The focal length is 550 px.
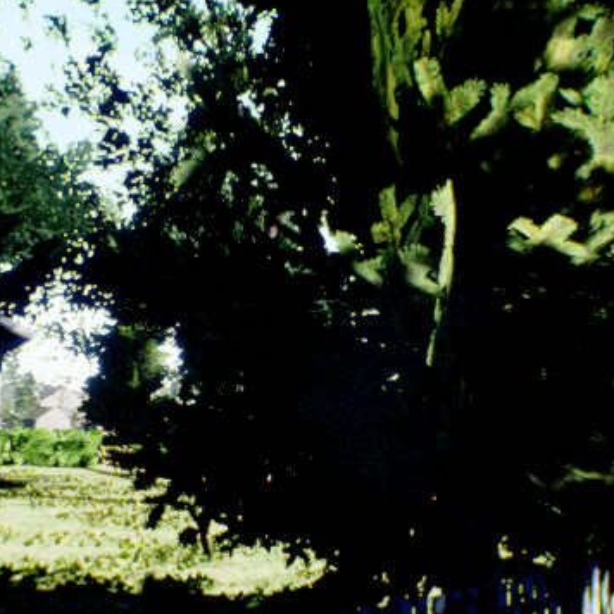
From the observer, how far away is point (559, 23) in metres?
4.66

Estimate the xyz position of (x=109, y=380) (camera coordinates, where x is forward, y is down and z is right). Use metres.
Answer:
(66.90, 9.50, -24.96)

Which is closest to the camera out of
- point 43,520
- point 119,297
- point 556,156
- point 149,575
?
point 556,156

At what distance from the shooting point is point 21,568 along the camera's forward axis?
8.39m

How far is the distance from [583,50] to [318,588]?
462 cm

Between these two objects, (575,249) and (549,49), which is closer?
(575,249)

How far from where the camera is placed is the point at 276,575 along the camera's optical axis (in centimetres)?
915

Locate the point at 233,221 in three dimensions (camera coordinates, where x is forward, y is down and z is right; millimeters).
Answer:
(5067, -734, -687)

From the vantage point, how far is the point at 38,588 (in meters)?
7.32

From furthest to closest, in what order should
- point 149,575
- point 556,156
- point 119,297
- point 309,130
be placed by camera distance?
point 119,297 → point 149,575 → point 309,130 → point 556,156

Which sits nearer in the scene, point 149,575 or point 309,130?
point 309,130

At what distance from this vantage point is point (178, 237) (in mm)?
41767

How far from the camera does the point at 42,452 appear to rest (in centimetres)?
3131

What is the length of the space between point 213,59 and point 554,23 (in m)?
12.9

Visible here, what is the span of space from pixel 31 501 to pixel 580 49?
17.1 m

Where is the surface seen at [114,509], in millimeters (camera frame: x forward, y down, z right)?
(15725, 6184, -5859)

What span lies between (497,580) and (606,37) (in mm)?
4578

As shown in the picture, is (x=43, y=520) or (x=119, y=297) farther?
(x=119, y=297)

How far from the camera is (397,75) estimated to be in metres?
3.49

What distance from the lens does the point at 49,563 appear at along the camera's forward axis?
354 inches

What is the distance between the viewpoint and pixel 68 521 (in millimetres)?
13216

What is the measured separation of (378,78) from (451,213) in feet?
4.27

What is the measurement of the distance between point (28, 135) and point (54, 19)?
110 feet
